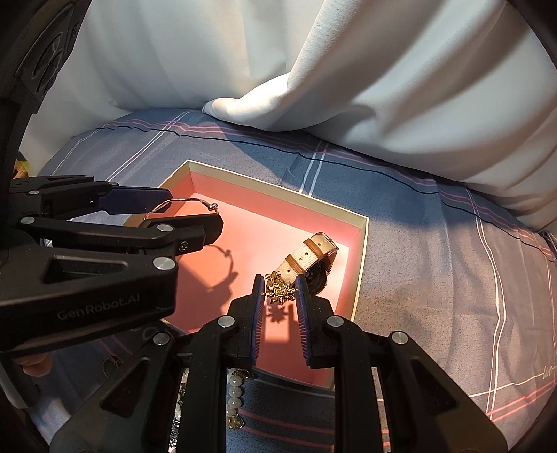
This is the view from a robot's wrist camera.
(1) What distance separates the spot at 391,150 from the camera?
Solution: Somewhere near 24 centimetres.
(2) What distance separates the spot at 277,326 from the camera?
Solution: Somewhere near 17 centimetres.
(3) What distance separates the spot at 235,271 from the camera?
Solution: Somewhere near 20 centimetres.
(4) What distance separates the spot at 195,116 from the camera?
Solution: Somewhere near 40 centimetres.
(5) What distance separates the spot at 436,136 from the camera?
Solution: Somewhere near 19 centimetres.
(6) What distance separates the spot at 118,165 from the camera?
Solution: Somewhere near 30 centimetres.
